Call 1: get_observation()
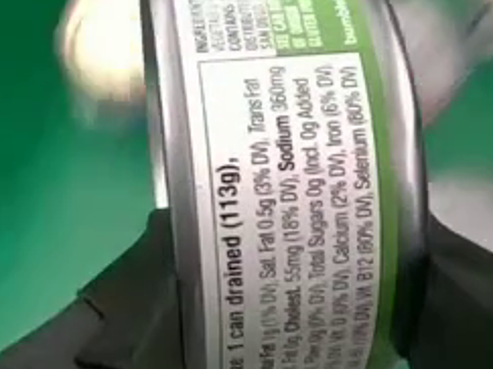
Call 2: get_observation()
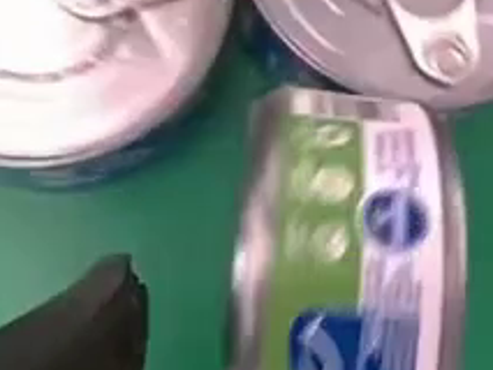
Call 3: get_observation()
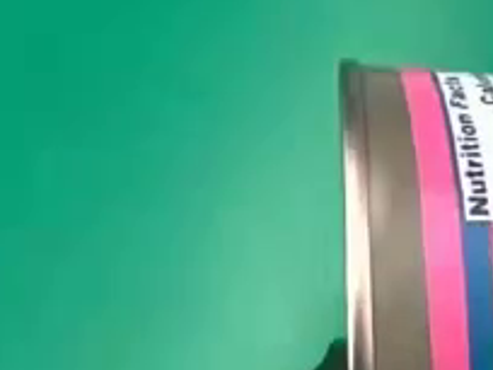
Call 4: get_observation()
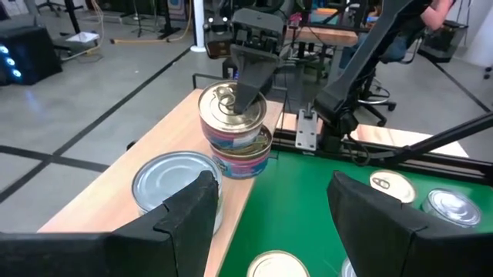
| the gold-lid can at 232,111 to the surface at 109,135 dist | 201.7 cm |
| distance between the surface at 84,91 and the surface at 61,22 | 258.5 cm |
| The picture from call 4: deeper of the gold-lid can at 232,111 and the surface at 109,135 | the surface at 109,135 |
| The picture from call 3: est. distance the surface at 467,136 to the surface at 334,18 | 18.0 cm |
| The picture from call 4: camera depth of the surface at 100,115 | 224.1 cm |
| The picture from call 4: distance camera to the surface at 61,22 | 414.9 cm |
